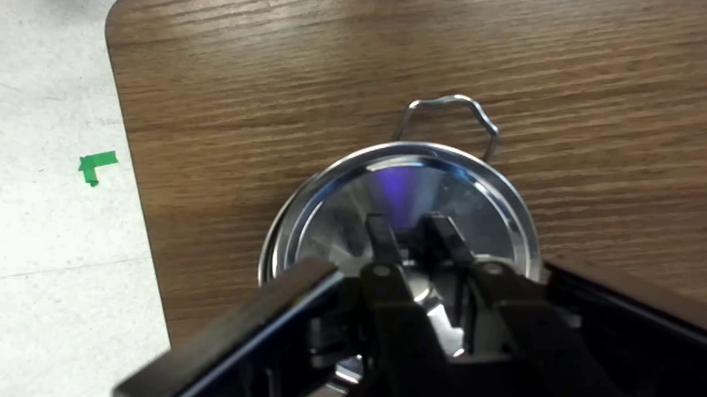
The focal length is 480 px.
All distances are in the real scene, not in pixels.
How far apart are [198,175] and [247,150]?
0.02 metres

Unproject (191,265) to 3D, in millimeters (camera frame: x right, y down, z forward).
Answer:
(-73, 30, 213)

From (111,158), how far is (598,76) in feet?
3.12

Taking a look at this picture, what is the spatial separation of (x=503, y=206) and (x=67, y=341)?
3.716ft

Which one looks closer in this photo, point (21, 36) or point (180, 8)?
point (180, 8)

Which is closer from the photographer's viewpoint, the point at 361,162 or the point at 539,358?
the point at 539,358

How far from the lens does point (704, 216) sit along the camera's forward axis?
211 mm

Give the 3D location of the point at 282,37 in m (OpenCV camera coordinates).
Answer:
(-0.029, -0.065, 0.194)

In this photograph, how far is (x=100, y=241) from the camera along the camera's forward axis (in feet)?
3.22

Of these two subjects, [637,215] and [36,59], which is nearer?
[637,215]

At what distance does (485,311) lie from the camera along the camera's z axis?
0.12 metres

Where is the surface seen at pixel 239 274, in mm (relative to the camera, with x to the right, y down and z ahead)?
(-51, 34, 214)

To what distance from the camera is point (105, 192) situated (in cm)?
96.0

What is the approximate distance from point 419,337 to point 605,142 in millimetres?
152

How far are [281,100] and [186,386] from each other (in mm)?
136

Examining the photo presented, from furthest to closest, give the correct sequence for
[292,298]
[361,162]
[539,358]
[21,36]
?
[21,36]
[361,162]
[292,298]
[539,358]

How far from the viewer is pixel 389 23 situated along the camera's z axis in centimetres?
19.3

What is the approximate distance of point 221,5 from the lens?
0.19 m

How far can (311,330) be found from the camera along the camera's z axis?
0.12 meters

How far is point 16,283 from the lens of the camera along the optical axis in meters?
1.00

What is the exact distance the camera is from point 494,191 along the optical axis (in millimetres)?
181

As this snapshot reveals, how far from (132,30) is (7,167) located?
97.2 centimetres

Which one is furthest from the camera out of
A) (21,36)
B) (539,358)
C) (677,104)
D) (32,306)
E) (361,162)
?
(32,306)
